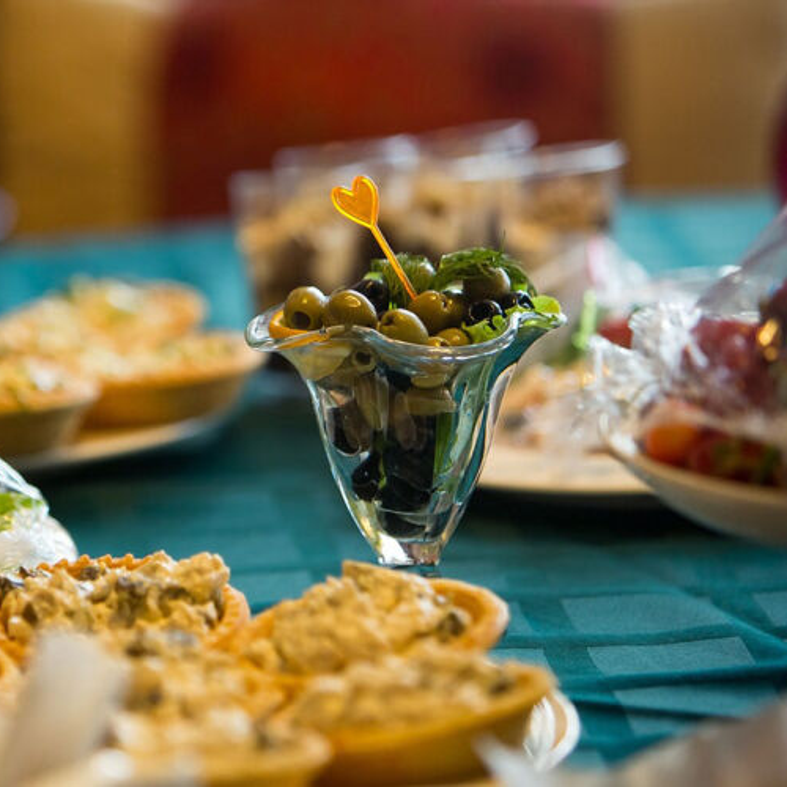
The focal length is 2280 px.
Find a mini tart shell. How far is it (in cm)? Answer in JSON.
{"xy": [450, 589], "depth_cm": 60.5}
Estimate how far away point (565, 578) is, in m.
0.707
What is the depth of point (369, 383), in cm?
63.8
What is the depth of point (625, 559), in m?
0.722
